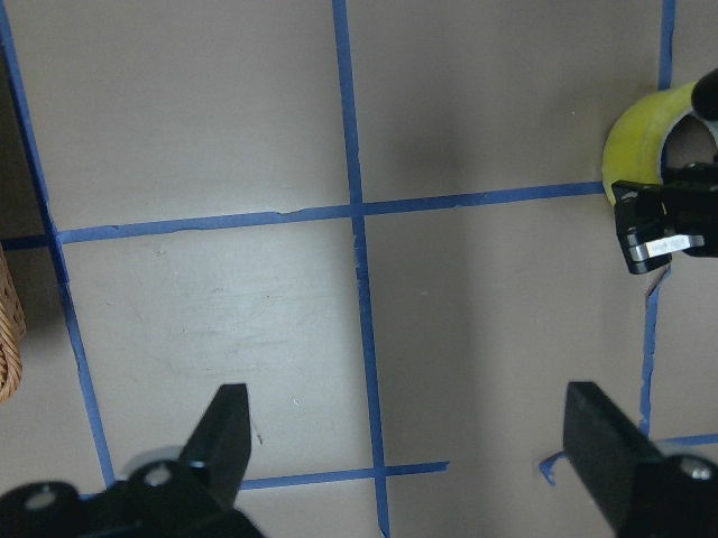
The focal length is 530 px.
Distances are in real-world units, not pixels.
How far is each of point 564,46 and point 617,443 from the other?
13.73 inches

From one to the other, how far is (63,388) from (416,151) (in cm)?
35.0

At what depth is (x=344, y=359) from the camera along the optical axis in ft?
1.448

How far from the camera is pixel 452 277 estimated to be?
0.426 m

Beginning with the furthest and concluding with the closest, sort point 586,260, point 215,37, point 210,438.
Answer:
point 586,260 → point 215,37 → point 210,438

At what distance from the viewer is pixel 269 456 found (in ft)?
1.518

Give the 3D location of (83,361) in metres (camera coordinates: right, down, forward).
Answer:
(-0.235, 0.078, 0.433)

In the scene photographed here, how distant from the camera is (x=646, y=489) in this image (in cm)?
10.2

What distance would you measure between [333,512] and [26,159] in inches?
15.31

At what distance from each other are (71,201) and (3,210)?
52 millimetres

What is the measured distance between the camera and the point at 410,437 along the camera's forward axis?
463 mm

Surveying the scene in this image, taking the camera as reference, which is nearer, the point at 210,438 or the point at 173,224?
the point at 210,438

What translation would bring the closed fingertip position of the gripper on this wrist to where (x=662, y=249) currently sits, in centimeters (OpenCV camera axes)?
(15.1, -4.9, 13.1)

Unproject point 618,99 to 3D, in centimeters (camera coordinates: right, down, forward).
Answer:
(18.9, -12.7, 39.6)

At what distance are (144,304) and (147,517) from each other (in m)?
0.365

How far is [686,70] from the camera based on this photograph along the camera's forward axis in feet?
1.287

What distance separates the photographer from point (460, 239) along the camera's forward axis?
0.418m

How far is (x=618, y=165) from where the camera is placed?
1.235ft

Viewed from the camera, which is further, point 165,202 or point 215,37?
point 165,202

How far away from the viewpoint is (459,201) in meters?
0.410

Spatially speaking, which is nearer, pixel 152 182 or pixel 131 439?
pixel 152 182

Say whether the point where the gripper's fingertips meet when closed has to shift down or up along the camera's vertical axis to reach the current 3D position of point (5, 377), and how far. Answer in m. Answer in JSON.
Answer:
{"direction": "down", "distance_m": 0.038}

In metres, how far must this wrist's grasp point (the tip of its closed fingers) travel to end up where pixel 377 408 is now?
0.307

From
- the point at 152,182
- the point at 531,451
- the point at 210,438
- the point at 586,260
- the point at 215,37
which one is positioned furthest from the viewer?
the point at 531,451

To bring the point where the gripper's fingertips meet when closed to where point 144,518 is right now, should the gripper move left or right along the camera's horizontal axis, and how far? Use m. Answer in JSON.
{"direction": "left", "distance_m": 0.049}

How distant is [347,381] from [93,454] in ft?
0.757

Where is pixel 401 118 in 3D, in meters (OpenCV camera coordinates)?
(0.025, -0.111, 0.392)
